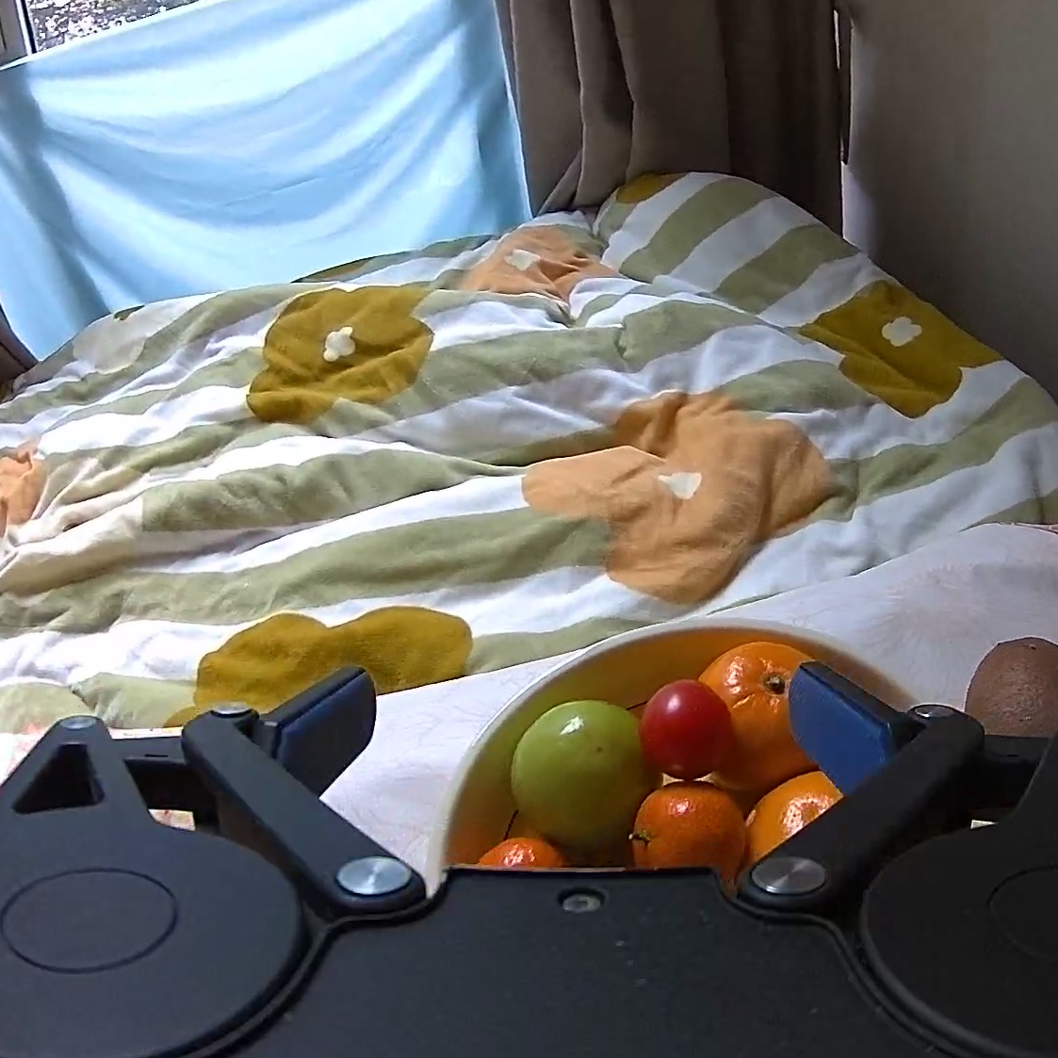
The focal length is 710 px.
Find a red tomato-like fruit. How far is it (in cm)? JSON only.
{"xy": [684, 722], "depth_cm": 21.6}
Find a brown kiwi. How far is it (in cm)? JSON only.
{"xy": [1029, 687], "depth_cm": 16.9}
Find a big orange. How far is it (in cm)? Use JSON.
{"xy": [752, 678], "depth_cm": 24.1}
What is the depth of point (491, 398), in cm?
73.3
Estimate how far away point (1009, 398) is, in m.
0.632
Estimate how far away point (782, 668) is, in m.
0.242
